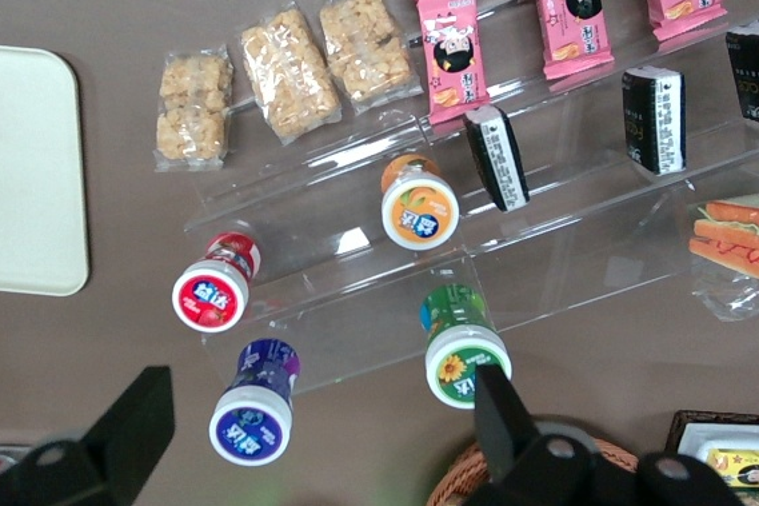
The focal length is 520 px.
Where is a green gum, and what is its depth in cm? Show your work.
Pixel: (464, 350)
Endpoints: (424, 362), (494, 329)
Span in pixels = sqrt((494 - 424)**2 + (362 - 329)**2) = 77 px
True span ~ 5.1 cm
Depth = focal length * true span / span in pixels = 520 * 5.1 / 77 = 34.4 cm
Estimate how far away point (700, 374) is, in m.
0.594
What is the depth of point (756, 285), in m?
0.359
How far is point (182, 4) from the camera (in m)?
0.489
